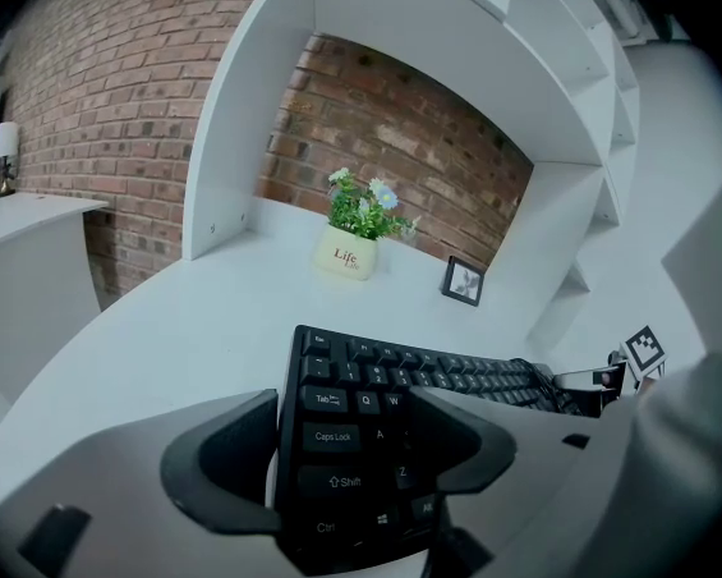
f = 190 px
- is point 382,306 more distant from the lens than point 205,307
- Yes
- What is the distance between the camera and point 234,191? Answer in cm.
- 26.5 centimetres
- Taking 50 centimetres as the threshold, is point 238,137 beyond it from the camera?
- No
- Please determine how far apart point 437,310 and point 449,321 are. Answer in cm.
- 4.0 centimetres
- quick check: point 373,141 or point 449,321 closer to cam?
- Point 449,321
